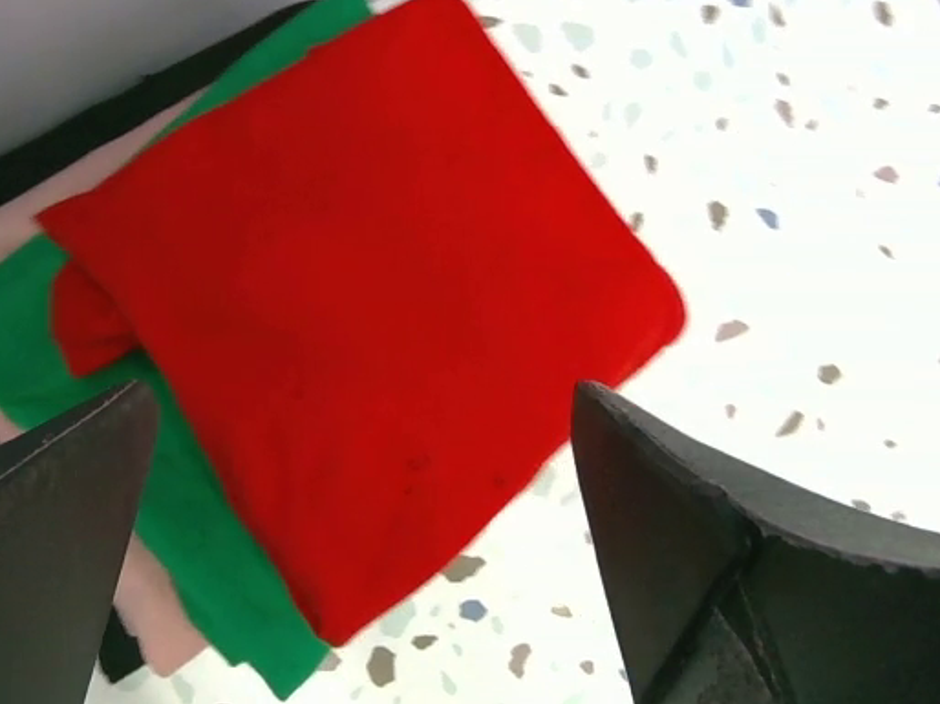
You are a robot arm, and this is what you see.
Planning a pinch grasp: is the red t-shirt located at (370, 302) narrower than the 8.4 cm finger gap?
no
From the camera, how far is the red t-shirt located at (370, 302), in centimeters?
29.0
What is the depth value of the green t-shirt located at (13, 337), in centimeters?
26.7
